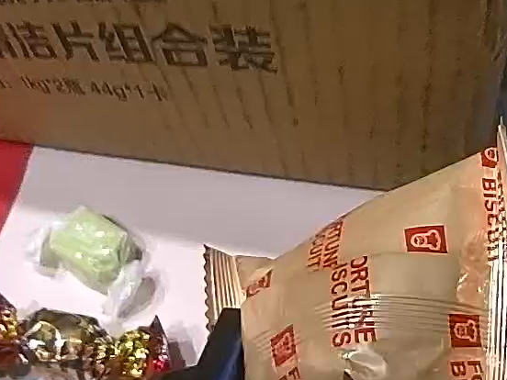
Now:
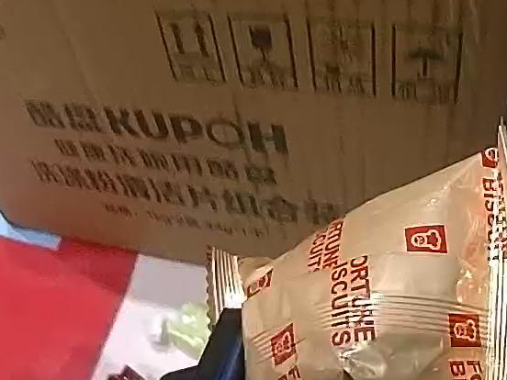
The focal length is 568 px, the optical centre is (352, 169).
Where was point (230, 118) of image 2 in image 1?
out of view
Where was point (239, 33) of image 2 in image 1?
out of view
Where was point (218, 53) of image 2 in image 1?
out of view
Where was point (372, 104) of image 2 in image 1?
out of view
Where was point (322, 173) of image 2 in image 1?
out of view
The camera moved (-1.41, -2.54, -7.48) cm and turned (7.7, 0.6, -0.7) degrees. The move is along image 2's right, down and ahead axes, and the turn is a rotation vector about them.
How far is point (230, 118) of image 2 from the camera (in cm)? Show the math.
In image 1: out of view, so can't triangulate
Depth: about 16.8 cm
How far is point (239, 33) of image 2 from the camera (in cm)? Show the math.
In image 1: out of view, so can't triangulate
Depth: about 14.3 cm
